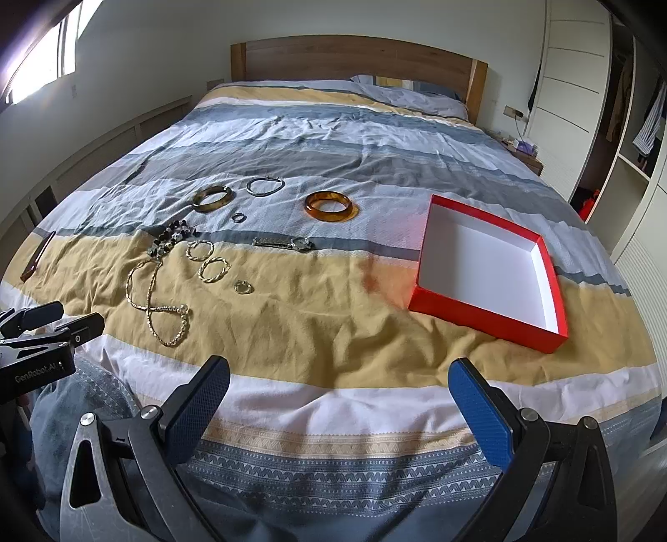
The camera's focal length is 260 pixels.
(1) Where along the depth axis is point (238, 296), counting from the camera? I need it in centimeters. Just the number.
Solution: 25.4
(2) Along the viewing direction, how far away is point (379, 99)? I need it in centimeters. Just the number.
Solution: 120.5
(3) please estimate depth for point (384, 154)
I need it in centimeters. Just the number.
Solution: 57.1
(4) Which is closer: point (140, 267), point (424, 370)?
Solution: point (424, 370)
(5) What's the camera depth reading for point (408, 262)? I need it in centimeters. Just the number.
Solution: 31.5
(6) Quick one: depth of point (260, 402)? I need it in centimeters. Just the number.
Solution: 18.5
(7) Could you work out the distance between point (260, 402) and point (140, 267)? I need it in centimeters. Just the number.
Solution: 25.2
